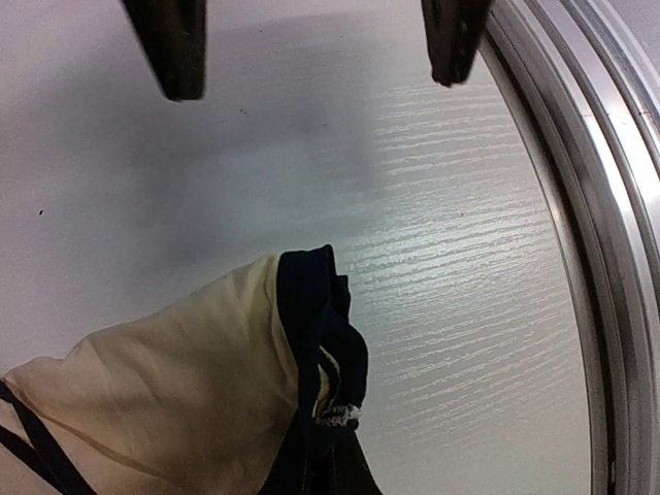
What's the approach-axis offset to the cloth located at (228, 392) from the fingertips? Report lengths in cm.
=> Approximately 0.9 centimetres
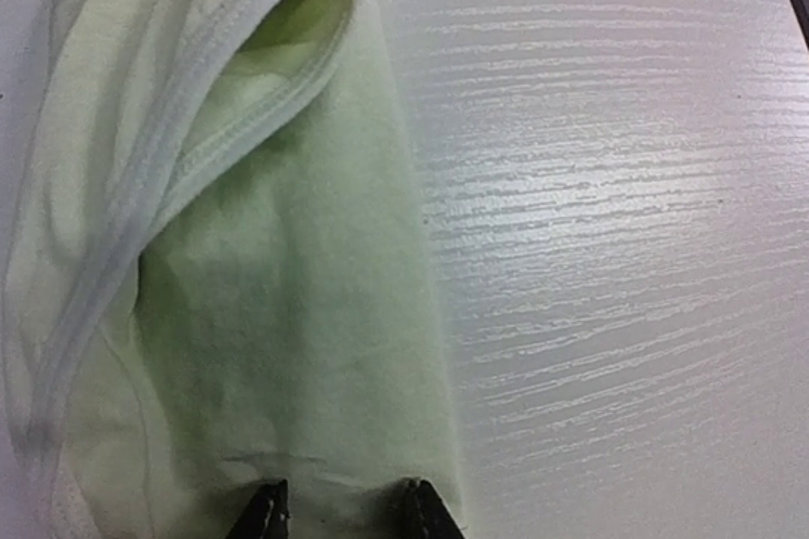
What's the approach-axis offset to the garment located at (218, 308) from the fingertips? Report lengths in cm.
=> Approximately 3.1 centimetres
